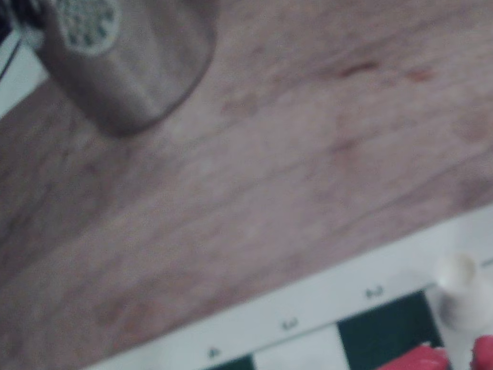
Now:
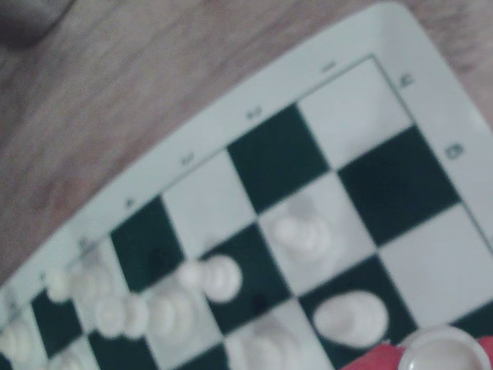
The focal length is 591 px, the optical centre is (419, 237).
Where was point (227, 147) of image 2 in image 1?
[337, 324]
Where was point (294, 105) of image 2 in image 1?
[421, 293]
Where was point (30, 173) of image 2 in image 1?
[101, 278]
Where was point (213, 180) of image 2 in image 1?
[316, 355]
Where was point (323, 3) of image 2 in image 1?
[464, 184]
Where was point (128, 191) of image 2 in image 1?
[214, 340]
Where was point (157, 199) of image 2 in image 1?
[247, 358]
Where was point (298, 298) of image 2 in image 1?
out of view
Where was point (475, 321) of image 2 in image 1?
out of view
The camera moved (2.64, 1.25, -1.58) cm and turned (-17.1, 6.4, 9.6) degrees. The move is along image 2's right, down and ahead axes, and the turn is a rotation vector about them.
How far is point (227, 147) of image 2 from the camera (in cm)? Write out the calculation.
Same point in image 1: (337, 324)
Lens distortion: too large to triangulate
Estimated depth ≈ 24.7 cm
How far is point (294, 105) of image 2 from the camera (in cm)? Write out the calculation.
Same point in image 1: (421, 293)
Lens distortion: too large to triangulate
Estimated depth ≈ 24.4 cm
